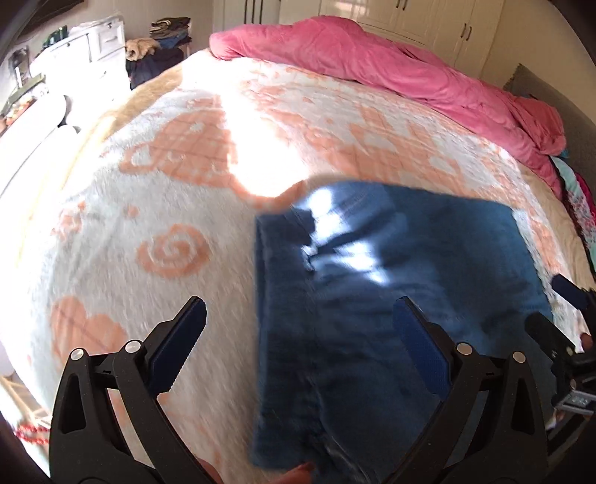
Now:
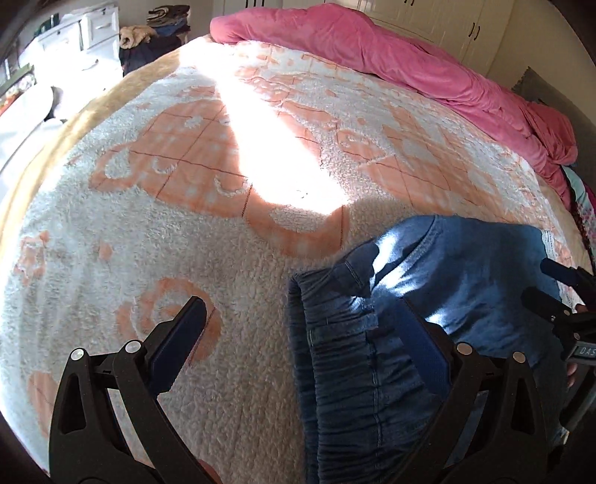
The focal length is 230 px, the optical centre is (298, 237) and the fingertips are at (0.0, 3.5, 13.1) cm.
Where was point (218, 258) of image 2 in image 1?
[211, 211]
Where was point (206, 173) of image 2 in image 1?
[206, 161]
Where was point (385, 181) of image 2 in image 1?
[339, 162]
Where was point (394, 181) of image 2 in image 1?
[347, 163]
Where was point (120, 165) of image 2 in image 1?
[143, 156]
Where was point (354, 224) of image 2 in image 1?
[307, 190]
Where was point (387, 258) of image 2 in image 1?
[323, 207]
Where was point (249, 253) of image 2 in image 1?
[232, 209]
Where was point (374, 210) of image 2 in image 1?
[325, 181]
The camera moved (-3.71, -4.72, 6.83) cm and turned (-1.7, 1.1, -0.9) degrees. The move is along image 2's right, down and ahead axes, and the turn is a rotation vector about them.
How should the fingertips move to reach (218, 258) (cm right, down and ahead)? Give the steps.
Same point in image 1: (211, 211)
Lens distortion: small
With the camera's turn undone = (211, 211) rotated by (1.7, -1.1, 0.9) degrees = (206, 202)
Parallax in y = 202 − 258 = -56 px
Pixels from centre = 202 − 237 = -35 px
Depth = (focal length × move down − pixels from centre × move ahead) ÷ parallax = (230 × (-4.72) − (-35) × 6.83) ÷ (-56) = (-1085.6 − (-239.05)) ÷ (-56) = -846.55 ÷ (-56) = 15.1 cm
Right of the camera ≈ -5.5 cm
Down from the camera ≈ 1.5 cm
From the fingertips = (right, down, depth) − fingertips = (-5.5, 1.5, 15.1) − (0.0, 3.5, 13.1) = (-5.5, -2.0, 2.0) cm
Between the fingers? no
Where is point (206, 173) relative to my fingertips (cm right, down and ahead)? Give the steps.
Same point in image 1: (206, 161)
Lens distortion: too large to triangulate
Depth by eye ≈ 17.9 cm
Right of the camera ≈ -7.8 cm
Down from the camera ≈ -5.4 cm
From the fingertips = (right, down, depth) − fingertips = (-7.8, -5.4, 17.9) − (0.0, 3.5, 13.1) = (-7.8, -8.9, 4.8) cm
Between the fingers? no
